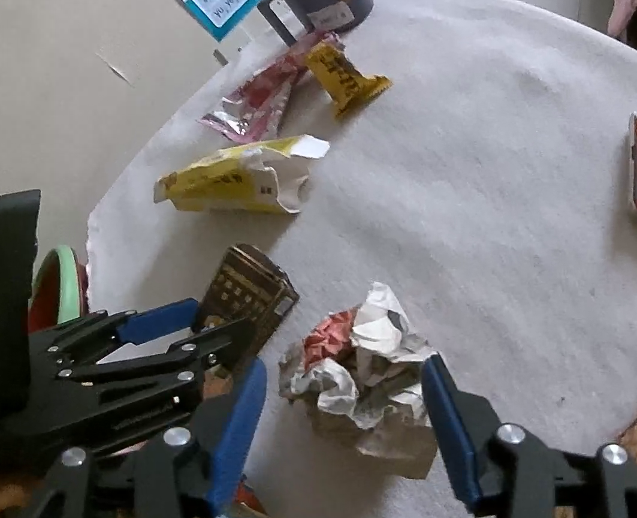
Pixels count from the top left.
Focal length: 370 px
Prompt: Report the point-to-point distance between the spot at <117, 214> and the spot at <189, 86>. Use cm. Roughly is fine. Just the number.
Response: 38

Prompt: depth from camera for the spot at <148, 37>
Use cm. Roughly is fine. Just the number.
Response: 55

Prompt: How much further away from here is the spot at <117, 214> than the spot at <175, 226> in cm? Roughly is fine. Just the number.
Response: 9

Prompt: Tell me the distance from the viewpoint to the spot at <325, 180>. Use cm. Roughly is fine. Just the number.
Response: 26

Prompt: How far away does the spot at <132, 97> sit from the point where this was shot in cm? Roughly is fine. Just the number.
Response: 58

